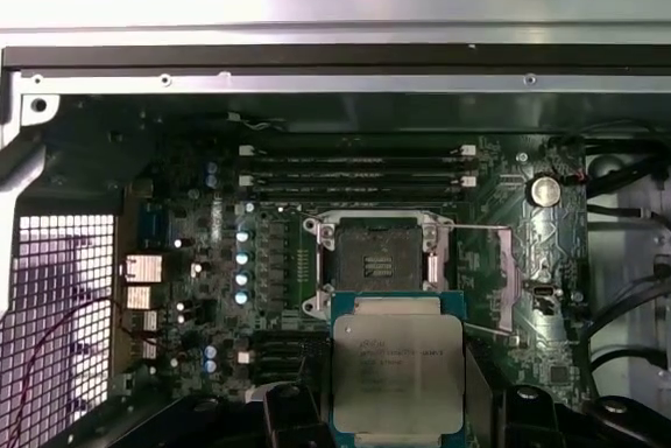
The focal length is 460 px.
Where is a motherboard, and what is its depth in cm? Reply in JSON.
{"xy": [262, 223], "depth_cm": 31.9}
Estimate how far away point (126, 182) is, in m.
0.27
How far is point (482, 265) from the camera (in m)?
0.32
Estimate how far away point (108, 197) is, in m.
0.27
